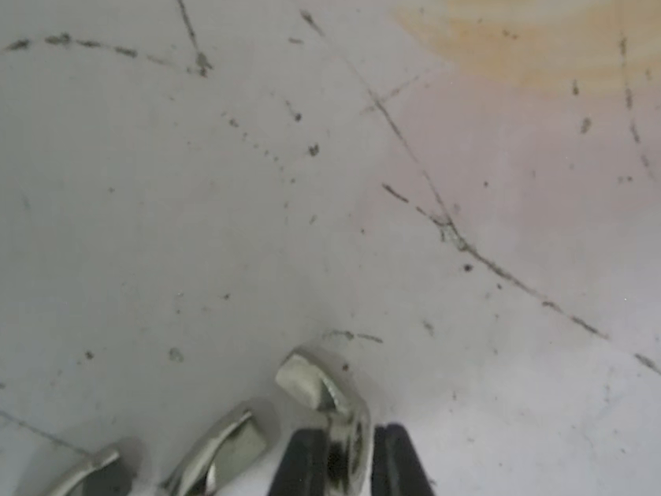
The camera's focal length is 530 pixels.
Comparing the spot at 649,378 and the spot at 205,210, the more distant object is the spot at 649,378.
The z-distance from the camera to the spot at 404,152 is 11 cm.
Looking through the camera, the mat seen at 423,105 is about 11 cm away.
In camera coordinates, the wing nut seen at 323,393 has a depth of 12 cm.
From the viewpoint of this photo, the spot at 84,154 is 10 cm away.
